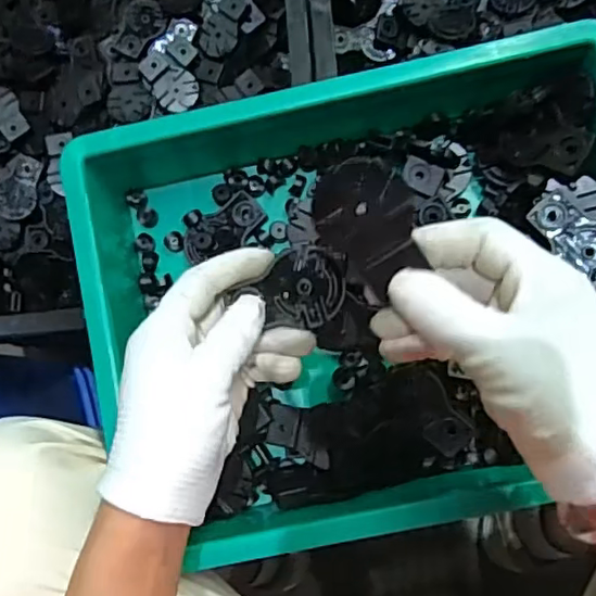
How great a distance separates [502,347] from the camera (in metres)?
0.260

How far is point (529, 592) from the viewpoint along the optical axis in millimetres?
650

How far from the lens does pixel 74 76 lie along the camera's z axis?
62.9 centimetres

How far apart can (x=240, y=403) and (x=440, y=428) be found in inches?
5.65

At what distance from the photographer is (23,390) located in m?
0.610

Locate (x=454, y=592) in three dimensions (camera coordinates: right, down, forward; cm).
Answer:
(16.9, 31.8, 70.7)

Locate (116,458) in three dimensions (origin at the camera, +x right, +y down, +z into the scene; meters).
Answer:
(-0.083, 0.073, 0.297)

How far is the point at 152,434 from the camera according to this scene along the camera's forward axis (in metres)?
0.295

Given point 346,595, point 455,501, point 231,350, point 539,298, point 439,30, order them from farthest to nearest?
point 346,595
point 439,30
point 455,501
point 231,350
point 539,298

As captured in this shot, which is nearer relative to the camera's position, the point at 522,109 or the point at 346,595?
the point at 522,109

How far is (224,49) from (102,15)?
0.129 meters

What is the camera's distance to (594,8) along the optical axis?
23.83 inches

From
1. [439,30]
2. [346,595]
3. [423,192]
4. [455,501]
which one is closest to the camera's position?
[455,501]

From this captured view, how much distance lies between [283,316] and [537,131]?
20.9 cm

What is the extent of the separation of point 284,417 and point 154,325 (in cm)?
14.4

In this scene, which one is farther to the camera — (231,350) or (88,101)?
(88,101)

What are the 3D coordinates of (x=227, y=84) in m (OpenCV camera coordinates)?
(-0.068, -0.206, 0.632)

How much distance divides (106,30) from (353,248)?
489 millimetres

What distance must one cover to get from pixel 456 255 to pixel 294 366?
0.105 metres

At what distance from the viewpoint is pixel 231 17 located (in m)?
0.637

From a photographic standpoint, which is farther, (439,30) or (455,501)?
(439,30)

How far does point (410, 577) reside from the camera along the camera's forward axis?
0.724 m

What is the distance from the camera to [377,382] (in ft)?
1.442
